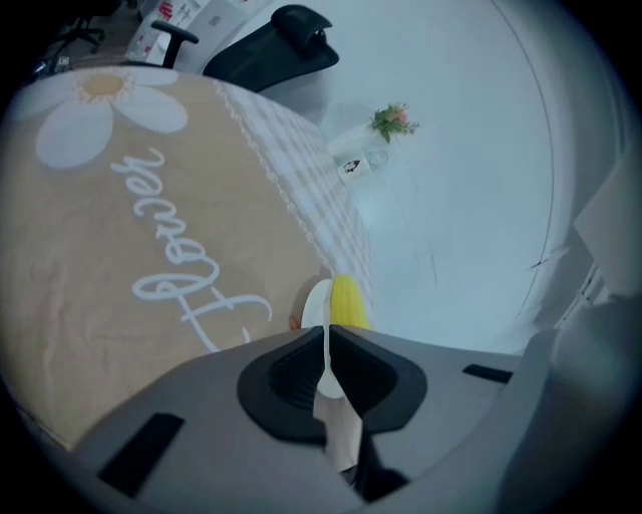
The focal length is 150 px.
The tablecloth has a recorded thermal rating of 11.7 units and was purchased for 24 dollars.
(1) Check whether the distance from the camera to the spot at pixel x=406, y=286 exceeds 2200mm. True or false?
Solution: False.
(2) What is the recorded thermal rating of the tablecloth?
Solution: The recorded thermal rating of the tablecloth is 11.7 units.
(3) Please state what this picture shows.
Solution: The picture shows a gripper at the edge of a table with a brown, flower-patterned tablecloth, with a yellow object and a white object near its jaws.
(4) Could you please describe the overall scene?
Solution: A gripper with black jaws is positioned beside a table covered by a brown cloth with a white flower, white cursive lettering and a checked border. A yellow object and a white object are close to the jaws. Beyond the table are a pale floor, a black chair and a small bunch of flowers with green leaves.
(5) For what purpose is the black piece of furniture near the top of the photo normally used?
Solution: It is a chair, which is normally used for sitting.
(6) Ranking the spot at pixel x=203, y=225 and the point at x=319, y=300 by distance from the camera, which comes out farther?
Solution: The point at x=319, y=300.
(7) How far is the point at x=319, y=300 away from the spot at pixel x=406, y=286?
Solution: 1065mm.
